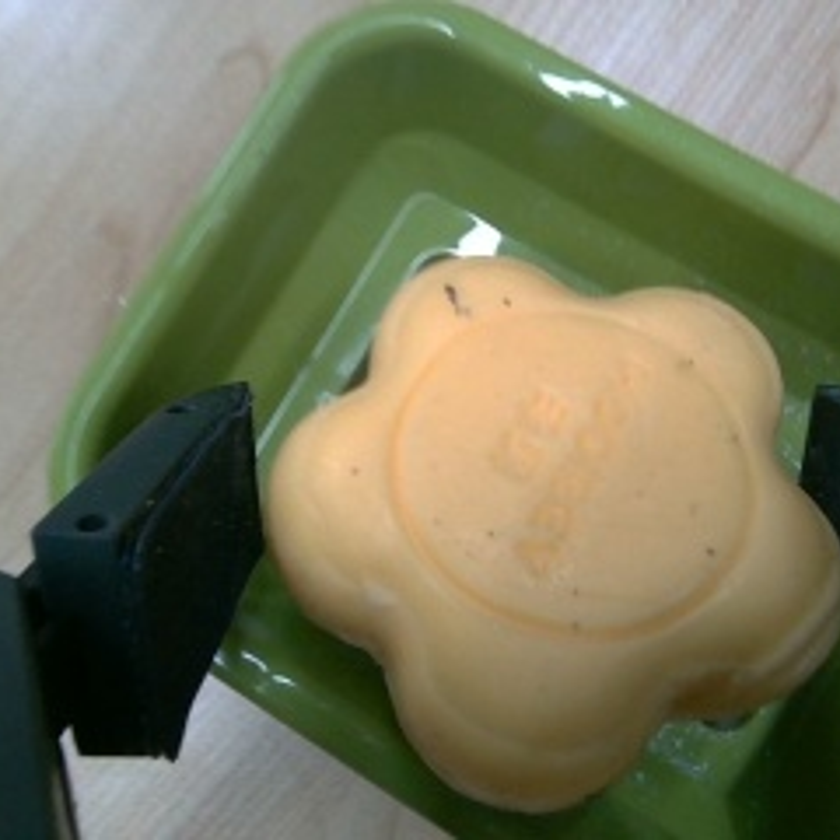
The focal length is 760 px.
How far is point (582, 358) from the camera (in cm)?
7.1
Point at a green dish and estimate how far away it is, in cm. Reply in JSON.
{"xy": [432, 145], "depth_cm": 11.4}
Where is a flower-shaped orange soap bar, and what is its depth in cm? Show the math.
Location: (551, 533)
Edge pixels: (326, 626), (780, 390)
Span in the image = sqrt((780 - 326)**2 + (626 - 390)**2) = 512 px
Real span ~ 4.9 cm
Distance from the camera = focal length * real span / span in the image = 760 * 4.9 / 512 = 7.3 cm
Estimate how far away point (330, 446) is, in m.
0.073
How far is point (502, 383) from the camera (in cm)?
7.2
